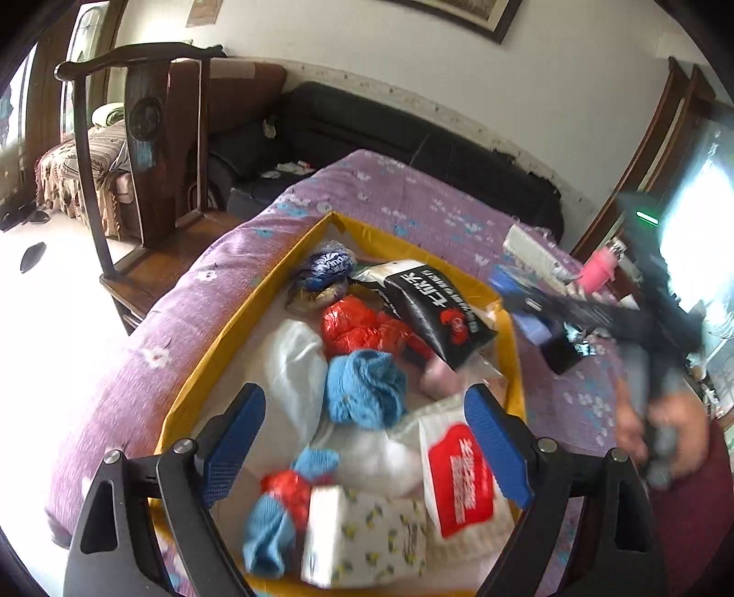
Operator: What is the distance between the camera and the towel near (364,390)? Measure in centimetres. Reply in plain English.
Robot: That's 15.8 cm.
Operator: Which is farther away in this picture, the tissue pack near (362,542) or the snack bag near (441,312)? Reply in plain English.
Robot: The snack bag is further.
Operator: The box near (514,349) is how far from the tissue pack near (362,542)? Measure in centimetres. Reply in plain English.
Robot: It's about 22.4 cm.
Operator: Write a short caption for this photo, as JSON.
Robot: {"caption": "A gripper reaches over a yellow-edged box of mixed items on a floral tablecloth."}
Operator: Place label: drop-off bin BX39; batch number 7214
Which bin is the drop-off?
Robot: Bin BX39
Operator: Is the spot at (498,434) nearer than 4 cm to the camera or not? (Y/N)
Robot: N
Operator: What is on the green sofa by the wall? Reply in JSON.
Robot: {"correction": "The sofa by the wall is black, not green.", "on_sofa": "a few small, pale items that are hard to identify"}
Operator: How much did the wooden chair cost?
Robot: I can't tell the chair's price from the photo.
